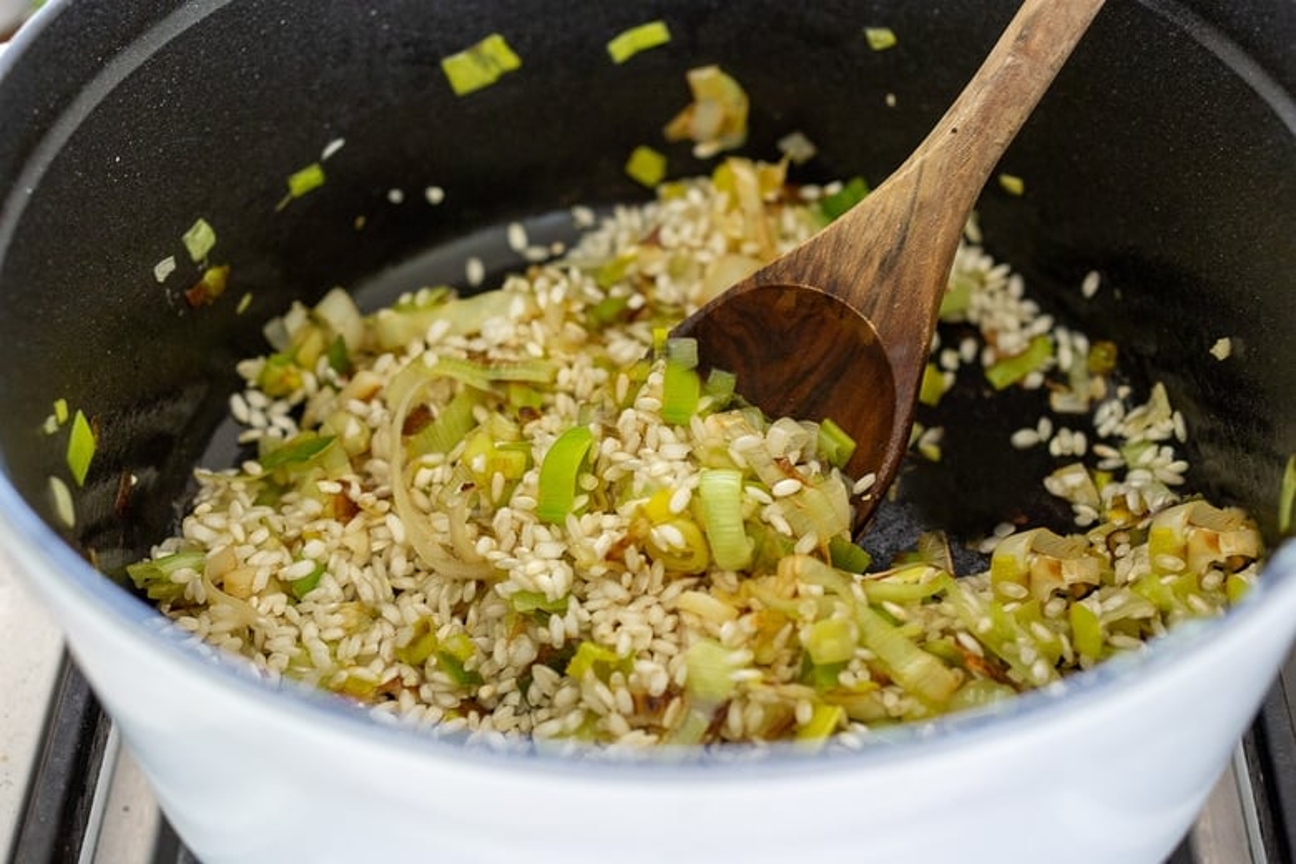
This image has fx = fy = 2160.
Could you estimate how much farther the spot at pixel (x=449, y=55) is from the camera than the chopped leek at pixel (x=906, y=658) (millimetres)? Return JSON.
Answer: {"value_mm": 108}
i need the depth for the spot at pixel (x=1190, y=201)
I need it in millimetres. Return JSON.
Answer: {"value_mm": 512}
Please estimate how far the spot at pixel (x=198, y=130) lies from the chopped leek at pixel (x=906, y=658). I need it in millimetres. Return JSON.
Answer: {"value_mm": 209}
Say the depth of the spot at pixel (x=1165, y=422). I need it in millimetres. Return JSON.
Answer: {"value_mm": 530}
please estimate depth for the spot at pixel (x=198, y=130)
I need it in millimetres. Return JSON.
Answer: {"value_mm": 510}
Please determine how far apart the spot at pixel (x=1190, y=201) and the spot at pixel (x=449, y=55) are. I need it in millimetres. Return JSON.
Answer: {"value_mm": 188}
